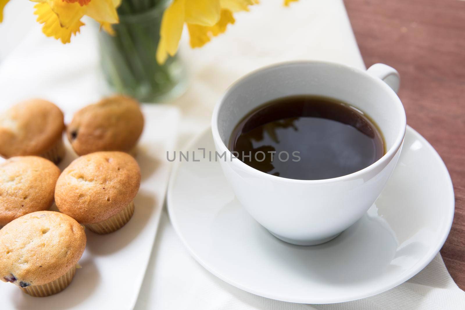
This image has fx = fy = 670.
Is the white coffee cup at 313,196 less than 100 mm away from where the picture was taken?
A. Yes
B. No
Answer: B.
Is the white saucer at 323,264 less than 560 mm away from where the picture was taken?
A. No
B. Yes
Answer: B.
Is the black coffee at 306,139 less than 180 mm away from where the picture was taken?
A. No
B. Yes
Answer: A.
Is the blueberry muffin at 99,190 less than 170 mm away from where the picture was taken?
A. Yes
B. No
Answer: B.
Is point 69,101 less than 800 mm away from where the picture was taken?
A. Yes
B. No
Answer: A.
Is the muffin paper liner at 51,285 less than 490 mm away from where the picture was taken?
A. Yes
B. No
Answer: A.
